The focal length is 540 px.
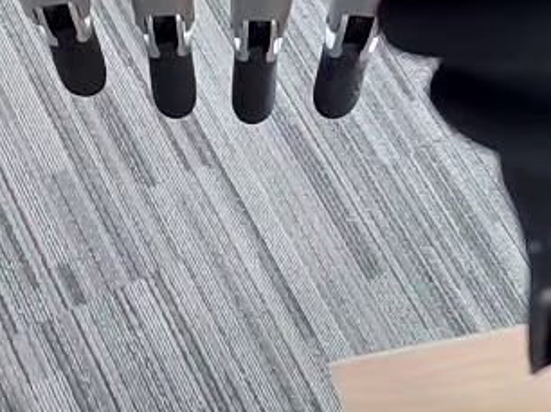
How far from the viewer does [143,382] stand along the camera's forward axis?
1.809 ft

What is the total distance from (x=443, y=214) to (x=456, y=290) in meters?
0.106

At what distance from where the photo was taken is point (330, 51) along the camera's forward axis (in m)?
0.154

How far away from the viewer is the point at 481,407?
0.397 m

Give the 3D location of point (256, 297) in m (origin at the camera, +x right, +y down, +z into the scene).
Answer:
(-0.023, 0.106, 0.632)

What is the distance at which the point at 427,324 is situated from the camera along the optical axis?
0.708 m

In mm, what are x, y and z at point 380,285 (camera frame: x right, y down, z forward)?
(132, 100, 702)

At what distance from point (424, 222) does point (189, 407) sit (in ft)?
1.310

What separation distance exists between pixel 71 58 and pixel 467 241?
2.341ft

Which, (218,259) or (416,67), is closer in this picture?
(218,259)

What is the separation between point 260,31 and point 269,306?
506mm

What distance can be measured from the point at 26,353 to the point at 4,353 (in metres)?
0.020

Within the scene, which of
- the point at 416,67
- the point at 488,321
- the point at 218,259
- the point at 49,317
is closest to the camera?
the point at 49,317

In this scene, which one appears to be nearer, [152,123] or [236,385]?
[236,385]

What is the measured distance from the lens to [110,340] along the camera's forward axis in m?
0.553

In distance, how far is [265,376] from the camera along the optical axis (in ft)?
1.981

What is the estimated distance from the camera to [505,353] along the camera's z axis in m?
0.371

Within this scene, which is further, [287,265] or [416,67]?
[416,67]

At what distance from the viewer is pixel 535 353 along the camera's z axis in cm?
7.6

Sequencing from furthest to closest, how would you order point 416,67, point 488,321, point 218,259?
point 416,67
point 488,321
point 218,259

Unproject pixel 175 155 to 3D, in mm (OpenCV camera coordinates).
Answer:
(-121, -62, 654)

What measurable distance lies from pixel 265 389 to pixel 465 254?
0.346 m

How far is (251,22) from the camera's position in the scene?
0.509 ft
